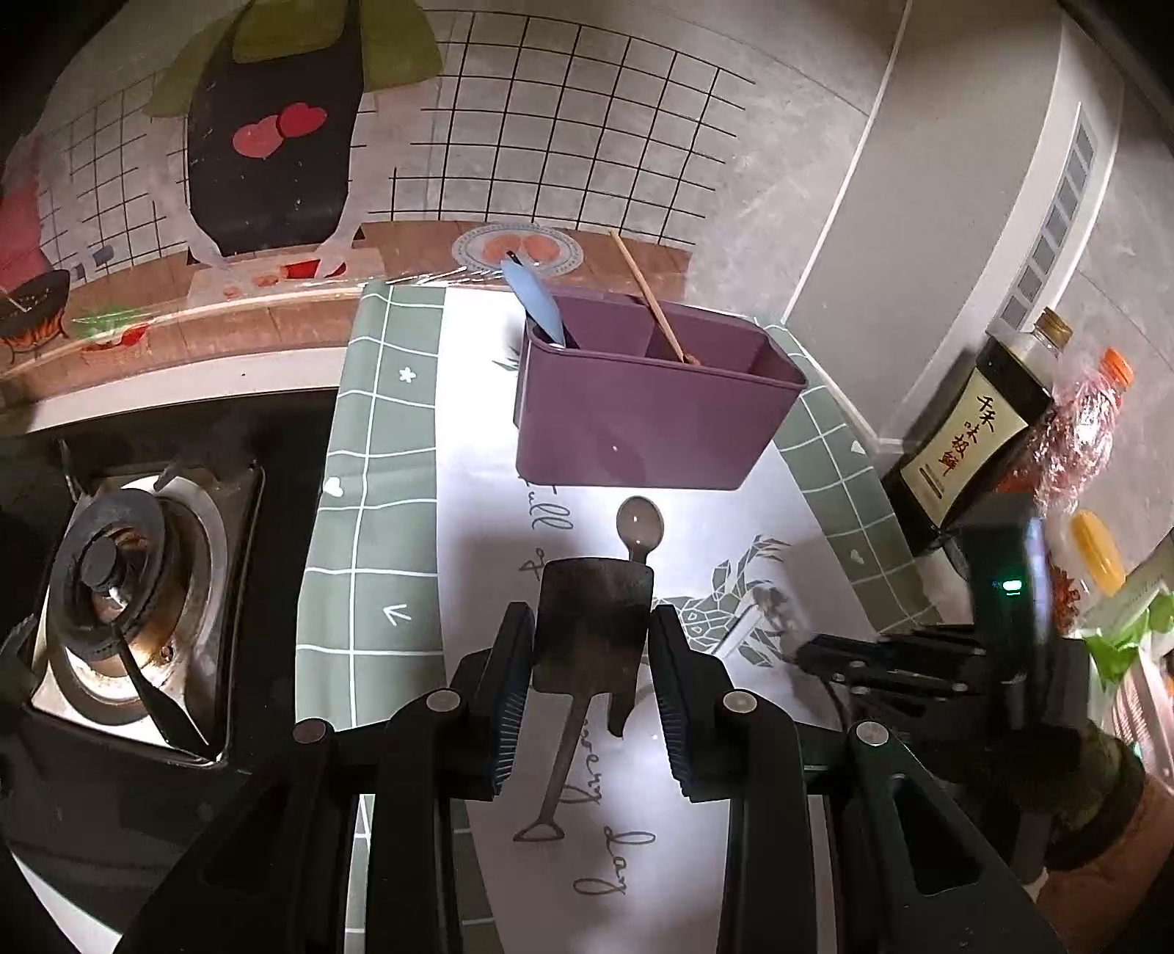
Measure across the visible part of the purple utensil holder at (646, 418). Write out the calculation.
True size ≈ 13.6 cm
Opposite edges: (654, 488), (665, 302)
Apparent size = √((665 - 654)² + (488 - 302)²) = 186 px
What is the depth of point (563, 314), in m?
0.287
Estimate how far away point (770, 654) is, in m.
0.258
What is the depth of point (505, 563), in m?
0.261
